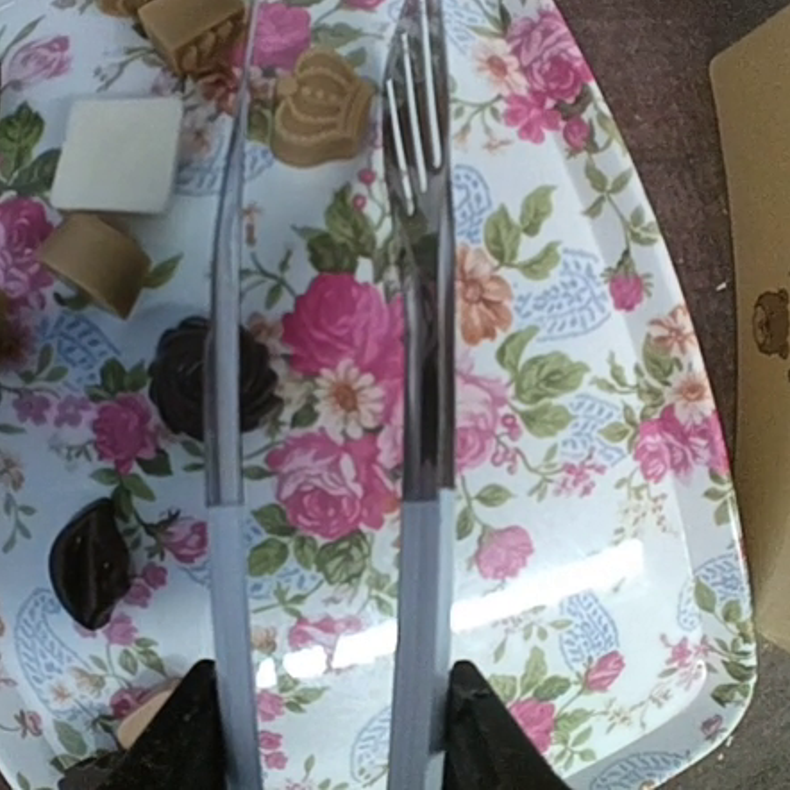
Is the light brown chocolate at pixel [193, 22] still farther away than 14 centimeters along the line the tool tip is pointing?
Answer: No.
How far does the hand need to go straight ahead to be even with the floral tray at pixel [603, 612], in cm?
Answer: 4.5 centimeters.
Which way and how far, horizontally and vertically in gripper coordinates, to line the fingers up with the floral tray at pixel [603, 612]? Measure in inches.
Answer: Right 3.0 inches, then down 1.3 inches.
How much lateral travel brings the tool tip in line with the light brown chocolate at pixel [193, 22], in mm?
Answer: Left 33 millimeters.
